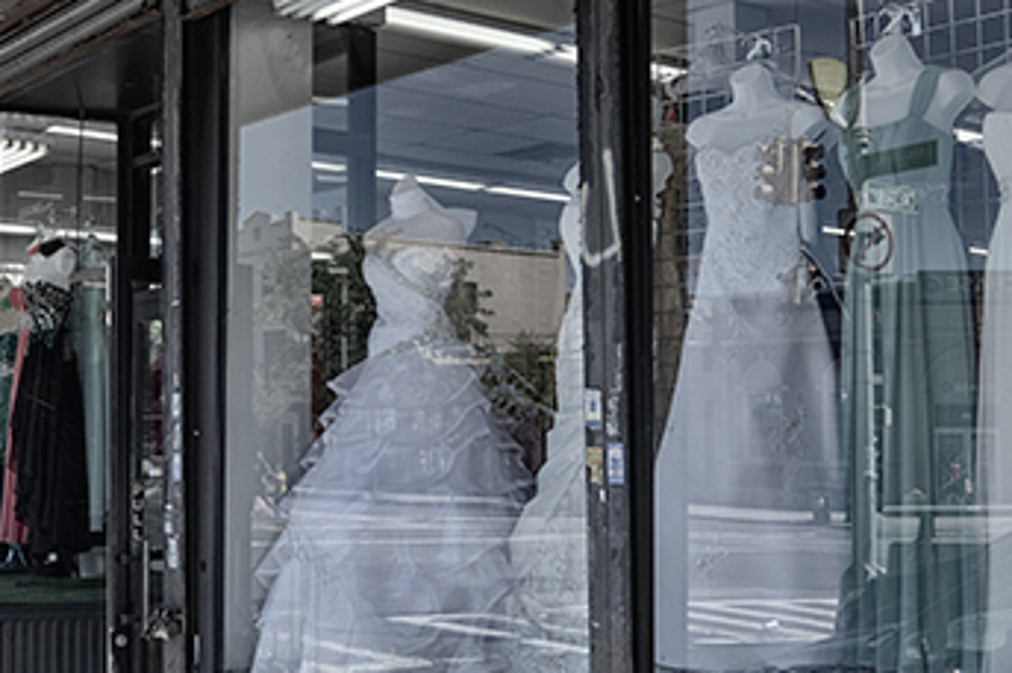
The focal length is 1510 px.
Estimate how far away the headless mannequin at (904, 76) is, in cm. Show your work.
Edges: (859, 93), (974, 92)
Physical size ≈ 29.9 cm
Size in the image = sqrt((974 - 859)^2 + (93 - 92)^2) = 115 px
Distance = focal length * physical size / size in the image = 1510 * 29.9 / 115 = 392.6 cm
